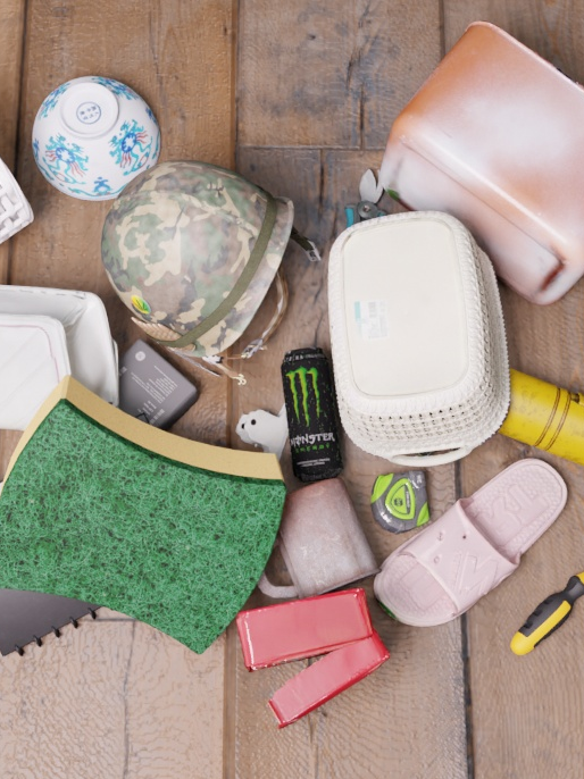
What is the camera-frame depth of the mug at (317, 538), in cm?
105.2
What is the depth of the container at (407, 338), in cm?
105.6
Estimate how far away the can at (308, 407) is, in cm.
109.5
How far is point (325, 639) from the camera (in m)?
0.942
